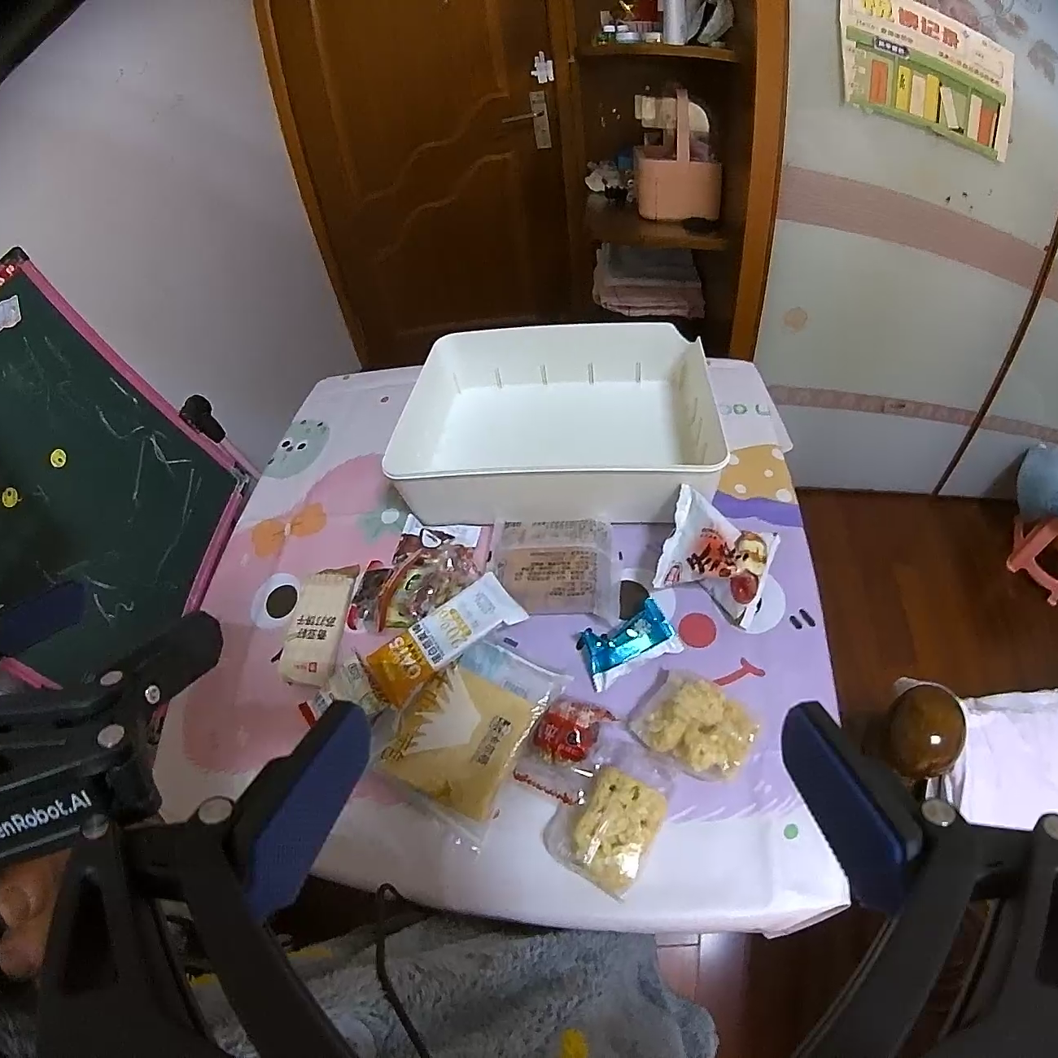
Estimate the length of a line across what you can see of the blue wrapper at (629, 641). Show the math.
Actual size ≈ 7.9 cm
Edges: (584, 665), (669, 621)
Apparent size = √((669 − 584)² + (665 − 621)²) = 96 px
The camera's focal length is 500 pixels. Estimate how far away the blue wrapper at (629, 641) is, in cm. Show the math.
Depth = focal length × actual size ÷ apparent size = 500 × 7.9 ÷ 96 = 41.1 cm
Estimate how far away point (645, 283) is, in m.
1.142
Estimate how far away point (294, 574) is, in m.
0.480
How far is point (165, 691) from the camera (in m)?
0.094
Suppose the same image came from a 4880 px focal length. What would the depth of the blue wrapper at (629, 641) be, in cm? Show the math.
Depth = focal length × actual size ÷ apparent size = 4880 × 7.9 ÷ 96 = 401.6 cm
